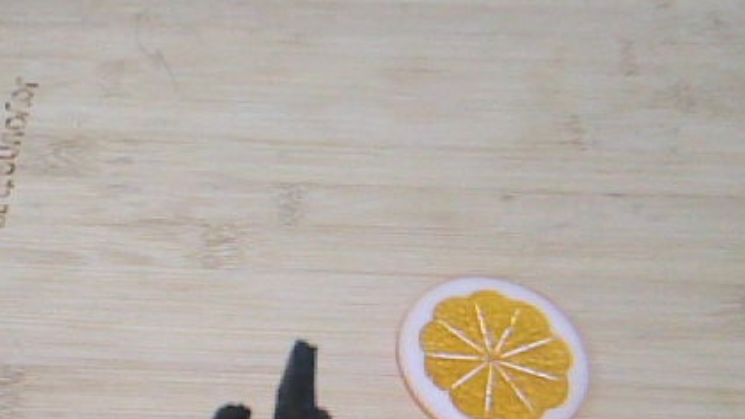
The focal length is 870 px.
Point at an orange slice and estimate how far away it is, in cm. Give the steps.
Pixel: (490, 357)
Edge pixels: (405, 318), (580, 405)
Size in the image = sqrt((580 - 405)^2 + (405 - 318)^2) = 195 px
Physical size: about 5.8 cm
Depth = focal length * physical size / size in the image = 870 * 5.8 / 195 = 25.9 cm
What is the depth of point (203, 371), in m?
0.270
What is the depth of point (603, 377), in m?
0.270
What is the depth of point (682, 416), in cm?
26.3
